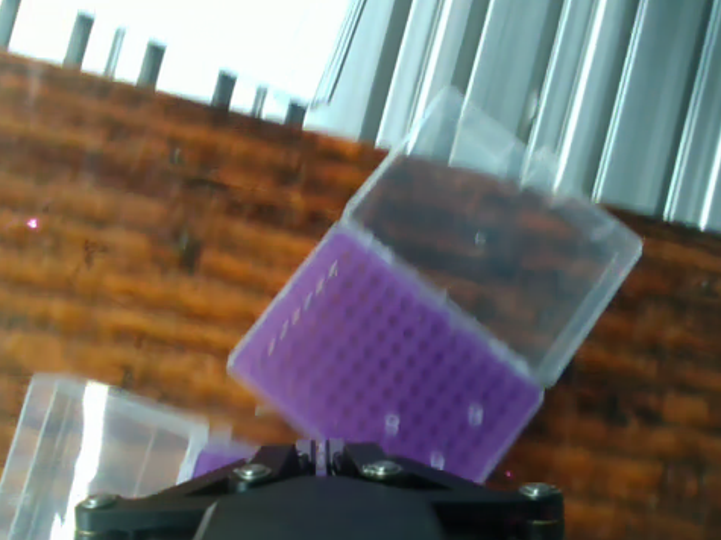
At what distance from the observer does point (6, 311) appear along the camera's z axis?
346 millimetres

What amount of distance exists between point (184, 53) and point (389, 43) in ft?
0.35

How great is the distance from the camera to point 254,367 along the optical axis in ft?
1.01

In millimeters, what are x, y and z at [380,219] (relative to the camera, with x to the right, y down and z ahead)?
(10, -27, 357)

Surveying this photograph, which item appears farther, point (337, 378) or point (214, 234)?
point (214, 234)

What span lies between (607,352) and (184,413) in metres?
0.22

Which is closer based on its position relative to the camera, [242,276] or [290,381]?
[290,381]

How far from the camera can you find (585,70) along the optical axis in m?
0.37

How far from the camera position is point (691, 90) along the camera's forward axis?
1.223 feet

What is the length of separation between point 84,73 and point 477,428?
266 mm

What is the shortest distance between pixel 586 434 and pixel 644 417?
0.102 feet

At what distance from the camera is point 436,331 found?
12.34 inches

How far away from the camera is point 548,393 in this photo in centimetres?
36.1

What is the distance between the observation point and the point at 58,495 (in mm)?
343

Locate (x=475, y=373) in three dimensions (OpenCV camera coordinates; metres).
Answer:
(0.052, 0.047, 0.314)

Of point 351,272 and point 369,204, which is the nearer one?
point 351,272

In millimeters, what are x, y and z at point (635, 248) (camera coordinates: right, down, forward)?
(135, -11, 346)

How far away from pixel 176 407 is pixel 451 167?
0.19 metres

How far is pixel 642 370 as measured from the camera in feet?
1.19

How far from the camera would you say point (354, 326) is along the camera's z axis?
312 mm

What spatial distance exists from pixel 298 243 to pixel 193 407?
0.328 ft
